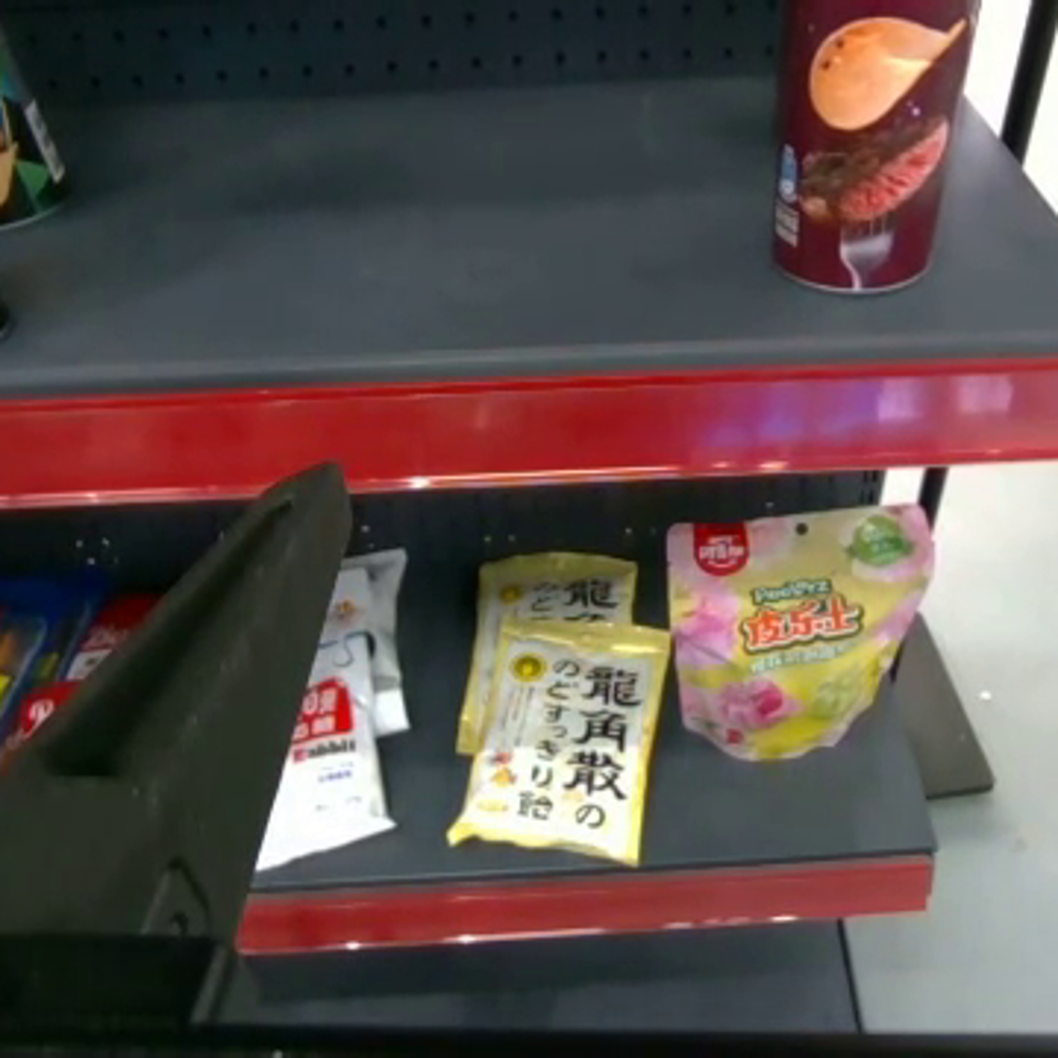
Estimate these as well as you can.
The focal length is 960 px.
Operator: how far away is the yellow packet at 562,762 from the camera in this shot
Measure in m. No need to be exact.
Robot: 0.71 m
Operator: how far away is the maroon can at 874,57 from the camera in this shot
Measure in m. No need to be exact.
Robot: 0.33 m
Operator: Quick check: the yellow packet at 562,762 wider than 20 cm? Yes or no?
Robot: no
